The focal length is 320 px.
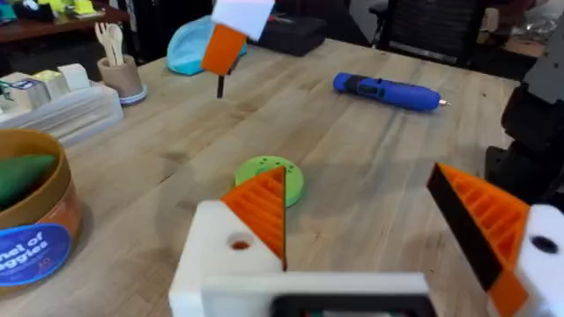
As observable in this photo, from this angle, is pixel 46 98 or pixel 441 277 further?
pixel 46 98

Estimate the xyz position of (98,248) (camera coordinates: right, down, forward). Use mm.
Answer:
(-187, 90, 331)

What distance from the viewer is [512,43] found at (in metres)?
1.342

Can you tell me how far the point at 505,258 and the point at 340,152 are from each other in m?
0.391

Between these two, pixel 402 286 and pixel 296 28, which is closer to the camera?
pixel 402 286

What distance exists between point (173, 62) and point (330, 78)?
0.342 m

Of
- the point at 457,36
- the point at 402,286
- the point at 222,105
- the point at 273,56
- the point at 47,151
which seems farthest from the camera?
the point at 457,36

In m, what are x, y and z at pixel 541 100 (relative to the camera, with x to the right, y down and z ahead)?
(0.278, -0.065, 0.340)

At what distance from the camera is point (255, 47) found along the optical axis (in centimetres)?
85.6

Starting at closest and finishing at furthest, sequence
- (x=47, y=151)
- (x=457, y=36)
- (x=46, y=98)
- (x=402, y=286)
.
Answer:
1. (x=402, y=286)
2. (x=47, y=151)
3. (x=46, y=98)
4. (x=457, y=36)

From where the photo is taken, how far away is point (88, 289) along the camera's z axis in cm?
29.6

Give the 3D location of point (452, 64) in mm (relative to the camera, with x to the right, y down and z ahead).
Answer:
(815, -458, 1512)

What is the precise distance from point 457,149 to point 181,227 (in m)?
0.448

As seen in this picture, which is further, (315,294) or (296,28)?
(296,28)

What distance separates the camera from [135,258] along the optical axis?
324 millimetres

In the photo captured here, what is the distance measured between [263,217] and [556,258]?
97 mm

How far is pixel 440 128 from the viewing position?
1.907 ft

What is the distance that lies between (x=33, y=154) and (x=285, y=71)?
52.9 centimetres

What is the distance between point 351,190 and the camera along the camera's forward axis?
0.429m

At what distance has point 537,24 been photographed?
1308mm

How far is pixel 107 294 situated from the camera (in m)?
0.293

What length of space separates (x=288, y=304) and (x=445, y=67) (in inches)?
36.22

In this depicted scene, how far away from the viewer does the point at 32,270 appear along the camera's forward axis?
27.9cm
